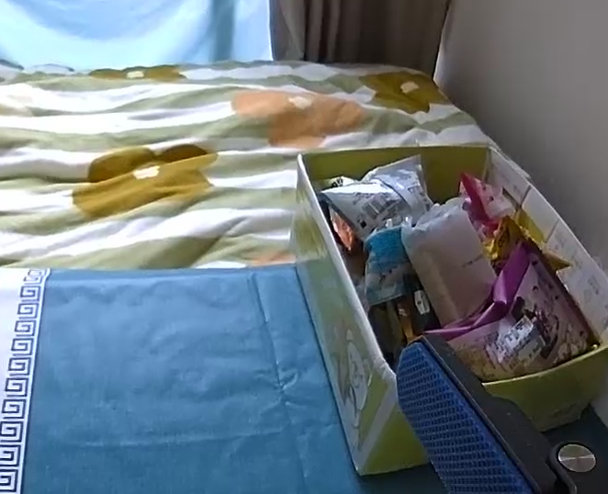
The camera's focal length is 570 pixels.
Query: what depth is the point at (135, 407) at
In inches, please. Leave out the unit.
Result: 18.1
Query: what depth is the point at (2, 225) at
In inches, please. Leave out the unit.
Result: 33.8
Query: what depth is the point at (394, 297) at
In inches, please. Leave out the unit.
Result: 17.9
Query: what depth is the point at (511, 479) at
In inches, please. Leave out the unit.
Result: 3.0
